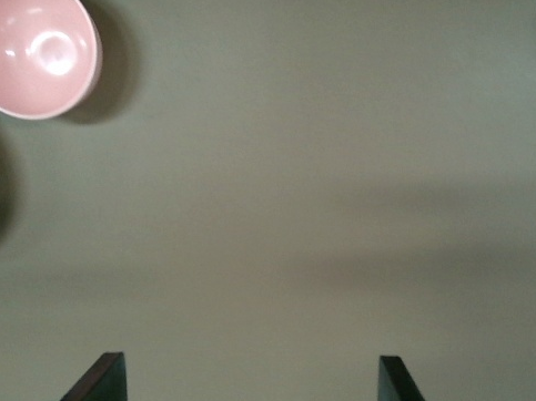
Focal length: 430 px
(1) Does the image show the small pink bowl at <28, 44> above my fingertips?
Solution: Yes.
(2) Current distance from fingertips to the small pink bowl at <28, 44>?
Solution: Around 445 millimeters to the small pink bowl at <28, 44>.
